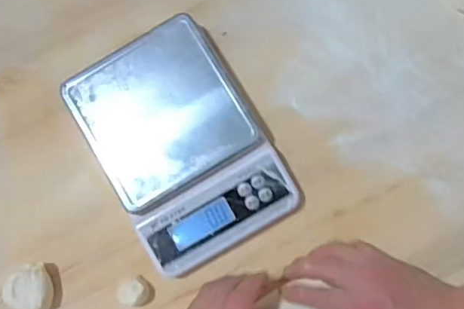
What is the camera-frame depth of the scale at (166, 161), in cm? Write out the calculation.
Edge pixels: (124, 45), (237, 244)
Physical size parallel to the image plane ~ 22.5 cm
Size in the image = sqrt((237 - 124)**2 + (244 - 45)**2) = 229 px
Focal length ~ 540 px
Depth = focal length * physical size / size in the image = 540 * 22.5 / 229 = 53.1 cm
